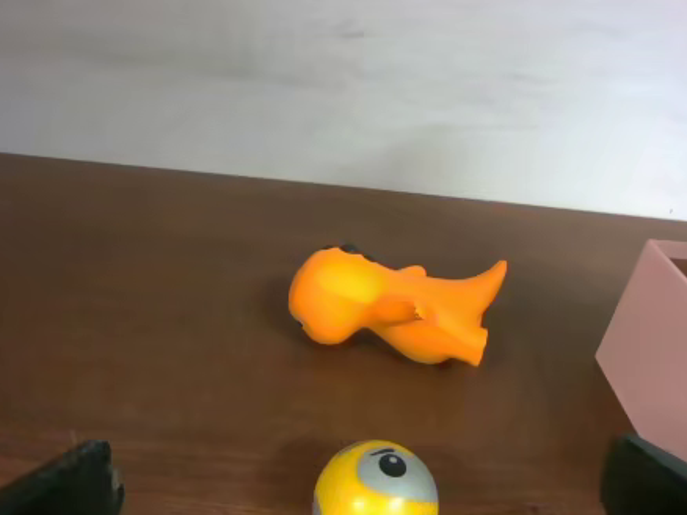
Does the orange toy appear on the left or right relative to the tool tip?
a: right
b: left
-> a
Tell me whether the jaws would still fall short of the yellow ball once pushed 4 cm along their axis.
a: No
b: Yes
-> b
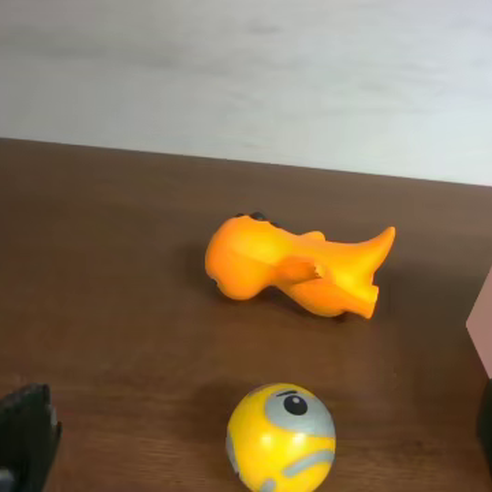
Does the orange toy appear on the left or right relative to the tool tip?
a: left
b: right
-> b
Tell me whether the jaws would still fall short of the yellow ball once pushed 4 cm along their axis.
a: Yes
b: No
-> a
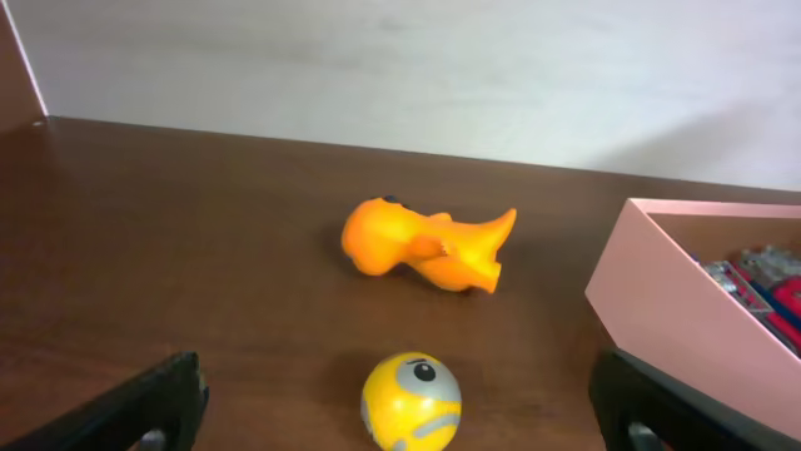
Does the orange toy at pixel column 446, row 248 appear on the left or right relative to the tool tip?
a: right
b: left
-> a
Tell me whether the jaws would still fall short of the small yellow ball toy at pixel column 409, row 393 once pushed 16 cm along their axis.
a: No
b: Yes
-> a
